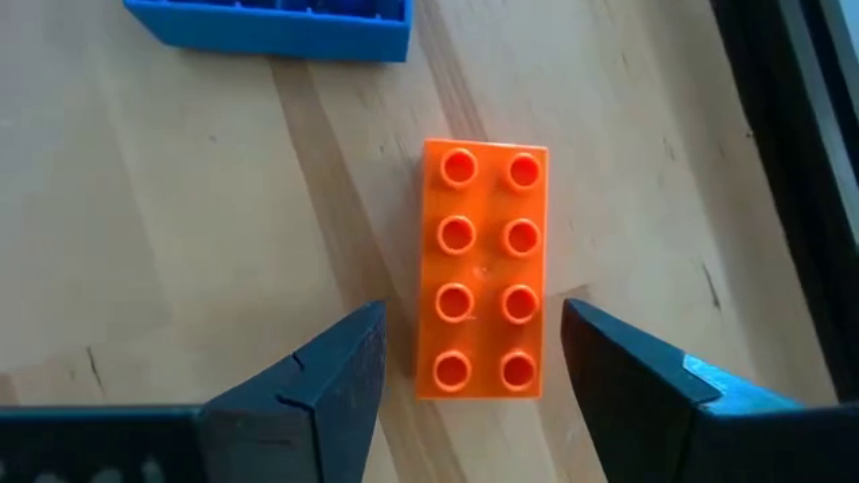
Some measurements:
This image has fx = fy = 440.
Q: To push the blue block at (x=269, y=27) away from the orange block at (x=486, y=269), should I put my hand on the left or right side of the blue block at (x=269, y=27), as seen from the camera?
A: Right.
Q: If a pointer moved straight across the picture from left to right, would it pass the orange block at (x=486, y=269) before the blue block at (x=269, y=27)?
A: No.
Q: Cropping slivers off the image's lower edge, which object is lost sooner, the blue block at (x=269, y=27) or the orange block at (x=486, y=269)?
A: The orange block.
